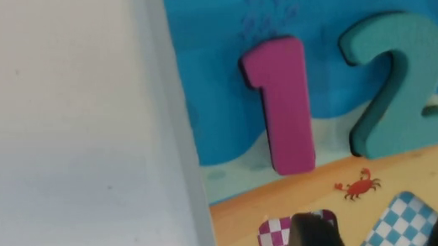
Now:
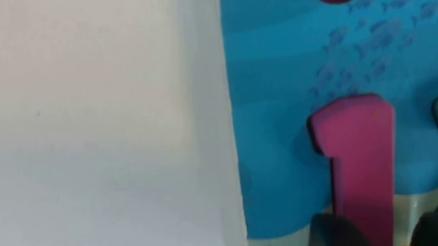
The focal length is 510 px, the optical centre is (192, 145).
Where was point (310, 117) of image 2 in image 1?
[240, 58]
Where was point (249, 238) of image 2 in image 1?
[201, 165]
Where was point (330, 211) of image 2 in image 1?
[265, 138]
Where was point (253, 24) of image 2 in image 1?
out of view
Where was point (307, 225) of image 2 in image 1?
[247, 150]
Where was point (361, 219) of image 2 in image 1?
[288, 139]
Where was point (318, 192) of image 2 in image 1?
[253, 122]
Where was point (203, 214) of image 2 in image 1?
[161, 150]
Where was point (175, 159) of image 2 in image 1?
[133, 104]
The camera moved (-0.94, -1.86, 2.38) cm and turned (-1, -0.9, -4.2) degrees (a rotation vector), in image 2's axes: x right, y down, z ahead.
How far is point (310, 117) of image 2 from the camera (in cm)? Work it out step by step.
In image 1: (240, 58)
Lens distortion: small
With the camera's turn undone = (240, 58) rotated by (1, 0.9, 4.2) degrees = (255, 53)
Shift in y = 53 − 117 = -64 px
Pixels from centre = 53 − 145 = -92 px
Depth = (focal length × move down − pixels from centre × move ahead) / shift = (510 × (-1.86) − (-92) × 2.38) / (-64) = (-948.6 − (-218.96)) / (-64) = -729.64 / (-64) = 11.4 cm
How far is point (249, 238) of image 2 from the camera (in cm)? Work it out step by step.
In image 1: (201, 165)
Lens distortion: small
With the camera's turn undone = (201, 165) rotated by (1, 0.9, 4.2) degrees = (208, 157)
Shift in y = 157 − 238 = -81 px
Pixels from centre = 157 − 145 = 12 px
Depth = (focal length × move down − pixels from centre × move ahead) / shift = (510 × (-1.86) − 12 × 2.38) / (-81) = (-948.6 − 28.56) / (-81) = -977.16 / (-81) = 12.1 cm
